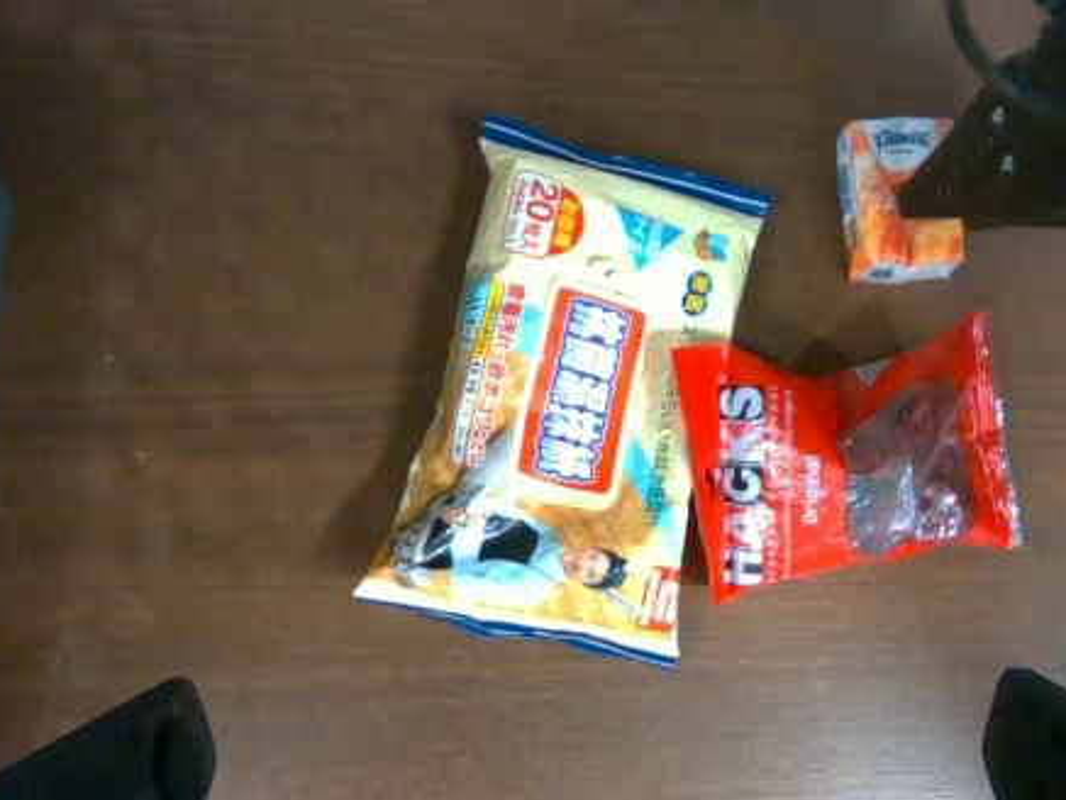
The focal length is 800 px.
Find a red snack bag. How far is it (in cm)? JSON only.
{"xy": [850, 464], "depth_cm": 34.5}
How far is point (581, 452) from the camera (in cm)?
33.4
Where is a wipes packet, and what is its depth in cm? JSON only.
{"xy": [535, 547], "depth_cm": 32.2}
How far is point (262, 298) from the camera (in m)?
0.36
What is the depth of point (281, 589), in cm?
34.2
